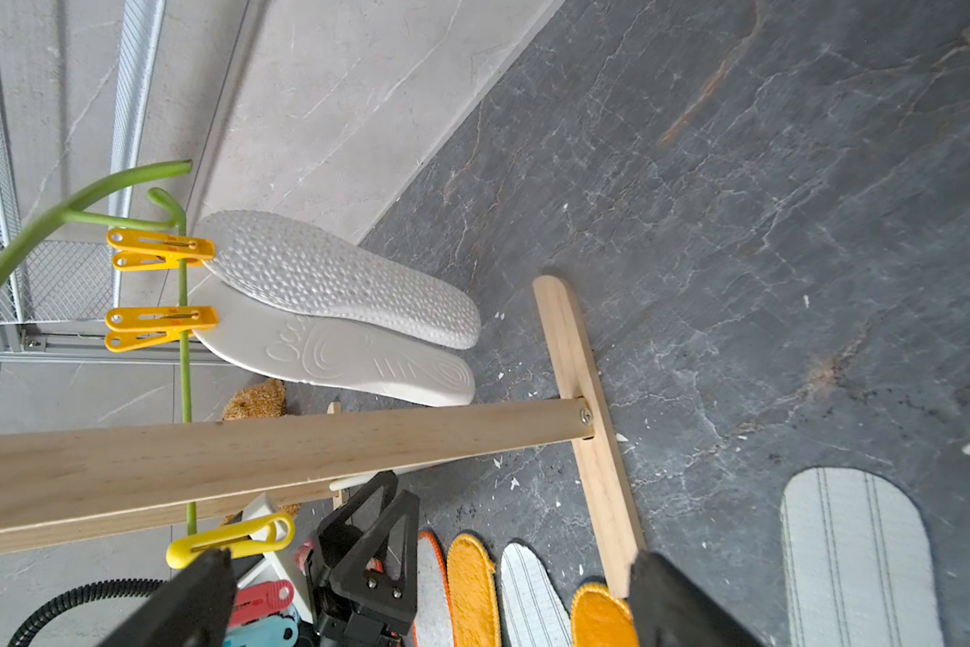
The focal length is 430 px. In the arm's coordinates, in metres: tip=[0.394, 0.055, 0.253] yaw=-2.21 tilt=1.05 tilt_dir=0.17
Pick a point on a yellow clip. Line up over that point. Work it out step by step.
Yellow clip: at (237, 530)
Spot straight below the gripper: (777, 475)
Gap right in the image ~ -0.164 m
Gap up in the image ~ -0.024 m
Image right, in the arm's axes = (cos(yaw), sin(yaw)) = (cos(-2.21), sin(-2.21)) = (-0.597, -0.803)
Image up, in the arm's axes = (-sin(yaw), cos(yaw)) = (0.803, -0.597)
Move = gap right * image right + gap up * image up = -0.164 * (-0.597, -0.803) + (-0.024) * (0.803, -0.597) = (0.079, 0.146) m
Target = tip + move = (0.394, 0.055) + (0.079, 0.146) = (0.473, 0.201) m
Length of the move = sqrt(0.079**2 + 0.146**2) = 0.166 m
Already lined up (within 0.02 m)? 0.166 >= 0.02, so no
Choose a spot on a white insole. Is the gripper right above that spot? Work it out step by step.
White insole: at (289, 264)
Spot straight below the gripper: (777, 475)
Gap right in the image ~ -0.219 m
Gap up in the image ~ 0.126 m
Image right, in the arm's axes = (cos(yaw), sin(yaw)) = (cos(-2.21), sin(-2.21)) = (-0.597, -0.803)
Image up, in the arm's axes = (-sin(yaw), cos(yaw)) = (0.803, -0.597)
Move = gap right * image right + gap up * image up = -0.219 * (-0.597, -0.803) + 0.126 * (0.803, -0.597) = (0.232, 0.101) m
Target = tip + move = (0.394, 0.055) + (0.232, 0.101) = (0.626, 0.156) m
Length of the move = sqrt(0.232**2 + 0.101**2) = 0.253 m
Lined up (within 0.02 m)? 0.253 >= 0.02, so no
